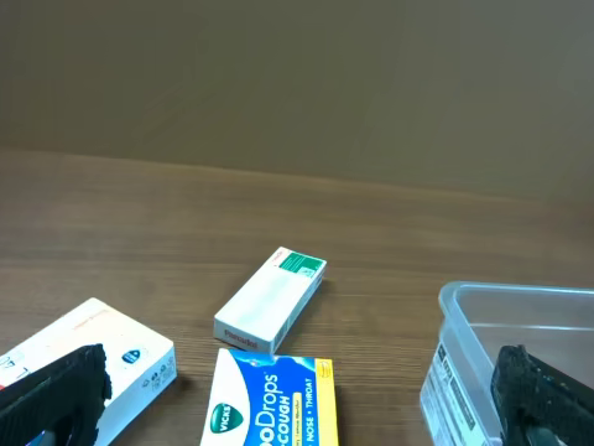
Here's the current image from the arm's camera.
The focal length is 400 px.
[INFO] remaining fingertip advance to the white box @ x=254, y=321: 171 mm
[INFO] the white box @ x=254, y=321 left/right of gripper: Left
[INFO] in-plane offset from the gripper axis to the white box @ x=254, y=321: 37 mm to the left, 129 mm down
